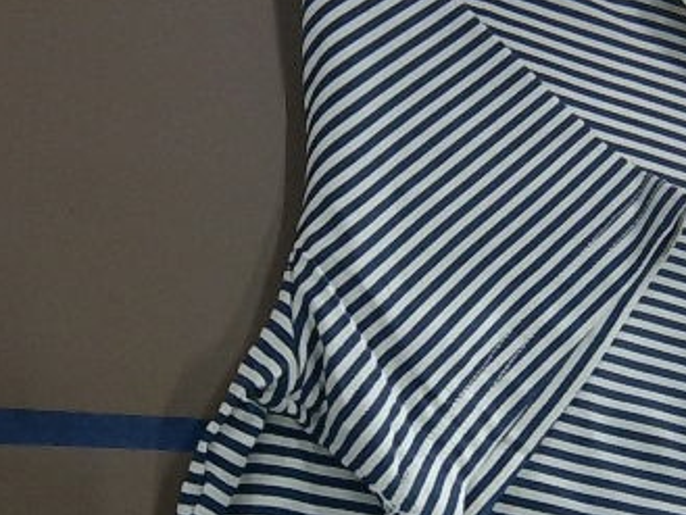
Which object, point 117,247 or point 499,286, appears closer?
point 117,247

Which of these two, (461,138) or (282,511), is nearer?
(282,511)

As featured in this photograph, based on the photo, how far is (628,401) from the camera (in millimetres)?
327

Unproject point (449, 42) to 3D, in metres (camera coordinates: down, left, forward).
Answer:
(-0.076, -0.038, 0.355)

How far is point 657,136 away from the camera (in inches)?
14.62

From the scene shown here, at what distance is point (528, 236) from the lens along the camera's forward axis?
33.8 centimetres

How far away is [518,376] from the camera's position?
1.037ft

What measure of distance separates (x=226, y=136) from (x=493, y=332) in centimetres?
10.8

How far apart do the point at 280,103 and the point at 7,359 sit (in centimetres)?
12.1

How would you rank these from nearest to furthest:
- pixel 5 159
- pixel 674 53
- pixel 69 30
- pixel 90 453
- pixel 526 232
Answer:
pixel 90 453 → pixel 5 159 → pixel 69 30 → pixel 526 232 → pixel 674 53

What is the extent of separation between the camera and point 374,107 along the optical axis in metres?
0.333

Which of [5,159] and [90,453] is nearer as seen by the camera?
[90,453]

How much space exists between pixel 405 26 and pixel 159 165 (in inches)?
4.07

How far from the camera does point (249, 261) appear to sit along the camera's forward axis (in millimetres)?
306

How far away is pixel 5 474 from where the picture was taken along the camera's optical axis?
10.37 inches

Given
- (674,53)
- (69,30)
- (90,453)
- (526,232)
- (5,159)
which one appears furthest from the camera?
(674,53)

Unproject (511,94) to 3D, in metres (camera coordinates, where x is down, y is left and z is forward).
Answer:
(-0.058, -0.061, 0.358)

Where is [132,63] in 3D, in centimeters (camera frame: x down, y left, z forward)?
(-6.1, 6.7, 31.6)

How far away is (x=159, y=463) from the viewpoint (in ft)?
0.909

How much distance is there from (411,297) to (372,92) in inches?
2.87

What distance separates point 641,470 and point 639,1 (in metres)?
0.186

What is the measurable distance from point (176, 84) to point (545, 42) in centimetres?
14.1

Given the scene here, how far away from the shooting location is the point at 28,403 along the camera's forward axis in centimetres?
27.2
